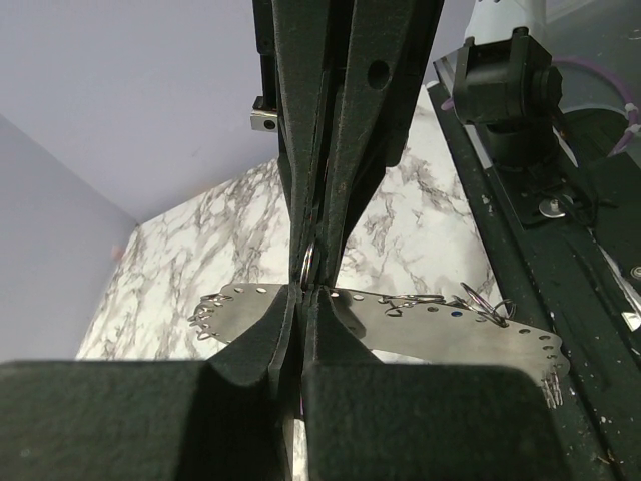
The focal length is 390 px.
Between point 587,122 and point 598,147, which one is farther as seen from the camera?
point 587,122

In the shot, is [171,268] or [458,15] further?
[171,268]

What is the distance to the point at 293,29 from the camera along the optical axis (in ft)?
0.44

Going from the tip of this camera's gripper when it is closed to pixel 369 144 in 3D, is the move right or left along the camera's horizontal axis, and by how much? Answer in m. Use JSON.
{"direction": "right", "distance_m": 0.026}

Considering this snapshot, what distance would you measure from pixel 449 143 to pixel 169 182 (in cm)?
60.4

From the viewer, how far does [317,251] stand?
146 millimetres

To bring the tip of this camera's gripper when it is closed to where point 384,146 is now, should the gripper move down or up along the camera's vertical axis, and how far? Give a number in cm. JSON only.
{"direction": "up", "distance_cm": 6.5}

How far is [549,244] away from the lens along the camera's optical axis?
0.38m

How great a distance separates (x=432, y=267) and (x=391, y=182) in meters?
0.17

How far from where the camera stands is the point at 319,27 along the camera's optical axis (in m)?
0.13

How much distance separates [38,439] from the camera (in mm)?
29

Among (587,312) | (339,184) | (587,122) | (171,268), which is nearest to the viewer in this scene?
(339,184)

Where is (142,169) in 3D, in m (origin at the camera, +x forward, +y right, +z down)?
(0.835, -0.388, -0.162)

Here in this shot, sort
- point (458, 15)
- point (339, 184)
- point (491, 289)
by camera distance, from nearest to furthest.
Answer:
point (339, 184)
point (491, 289)
point (458, 15)

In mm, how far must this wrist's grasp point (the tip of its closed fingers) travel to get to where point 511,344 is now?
83

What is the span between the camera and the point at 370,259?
1.587ft

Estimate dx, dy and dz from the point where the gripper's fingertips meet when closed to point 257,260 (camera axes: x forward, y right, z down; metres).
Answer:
(0.449, -0.093, 0.003)

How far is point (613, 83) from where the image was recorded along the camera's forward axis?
0.46m

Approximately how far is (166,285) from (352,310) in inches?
23.92

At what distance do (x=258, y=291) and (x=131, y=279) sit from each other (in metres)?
0.71

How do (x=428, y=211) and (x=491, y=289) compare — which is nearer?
(x=491, y=289)

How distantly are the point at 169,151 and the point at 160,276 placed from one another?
263mm

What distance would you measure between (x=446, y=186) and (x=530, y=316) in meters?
0.20

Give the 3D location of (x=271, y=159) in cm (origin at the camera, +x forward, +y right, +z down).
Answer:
(81.8, -10.8, -17.8)

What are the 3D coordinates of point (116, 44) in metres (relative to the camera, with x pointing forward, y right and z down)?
(0.648, -0.346, -0.335)

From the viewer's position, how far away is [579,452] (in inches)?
10.84

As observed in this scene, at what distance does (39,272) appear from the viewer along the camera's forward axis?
70.5cm
